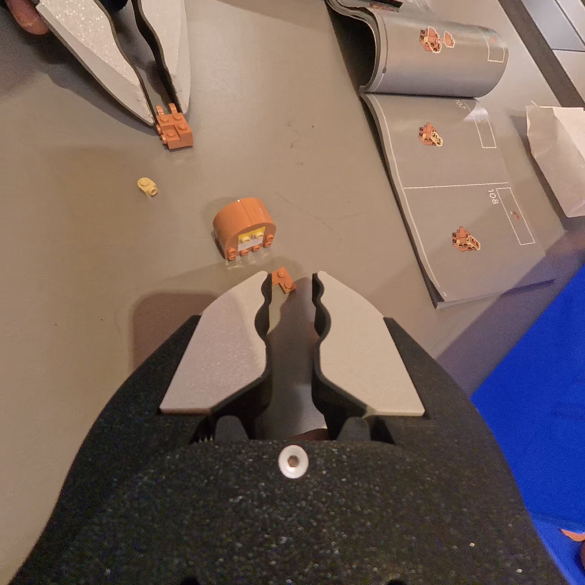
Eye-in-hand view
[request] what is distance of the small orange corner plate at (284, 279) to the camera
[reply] 152 mm
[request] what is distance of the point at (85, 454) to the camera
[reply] 54 mm
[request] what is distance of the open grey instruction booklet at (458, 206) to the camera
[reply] 202 mm
